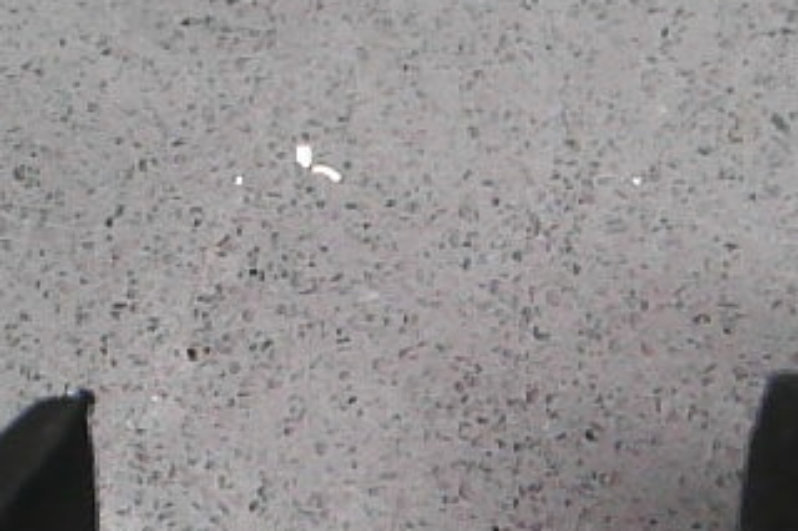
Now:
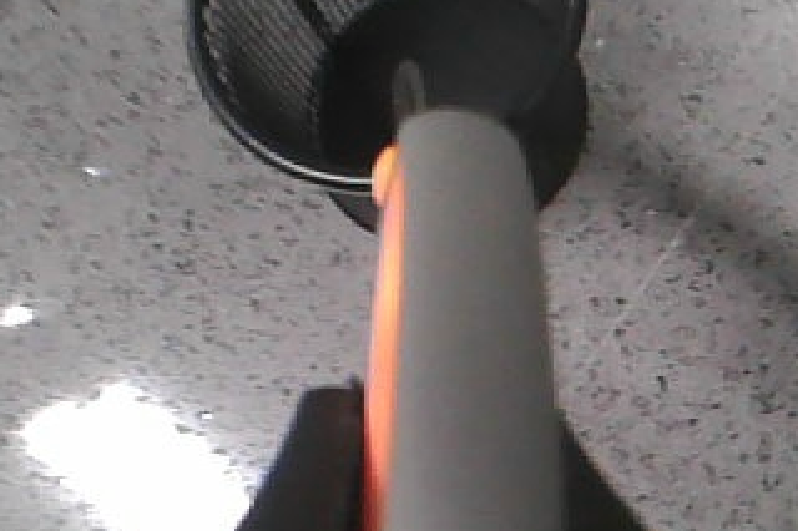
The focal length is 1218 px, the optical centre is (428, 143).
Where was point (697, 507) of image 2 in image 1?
[467, 49]
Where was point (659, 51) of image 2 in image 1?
out of view
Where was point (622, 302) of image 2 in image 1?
out of view
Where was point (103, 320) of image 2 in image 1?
out of view
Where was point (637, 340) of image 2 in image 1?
out of view
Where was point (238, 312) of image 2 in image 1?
out of view
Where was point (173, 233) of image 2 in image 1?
out of view
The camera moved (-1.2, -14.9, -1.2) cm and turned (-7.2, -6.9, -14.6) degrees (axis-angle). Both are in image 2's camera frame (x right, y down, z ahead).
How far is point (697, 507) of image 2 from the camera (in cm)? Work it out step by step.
Match in image 1: (467, 49)
Lens distortion: small
With the camera's turn undone = (467, 49) rotated by (7.2, 6.9, 14.6) degrees = (659, -76)
Parallax in y = -76 - 507 = -583 px
Pixels from centre = -76 - 143 = -219 px
Depth = (focal length × move down - pixels from centre × move ahead) / parallax = (1218 × (-14.9) - (-219) × (-1.2)) / (-583) = (-18148.2 - 262.8) / (-583) = -18411 / (-583) = 31.6 cm
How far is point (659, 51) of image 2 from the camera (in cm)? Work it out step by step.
Match in image 1: out of view, so can't triangulate
Estimated depth ≈ 35.2 cm
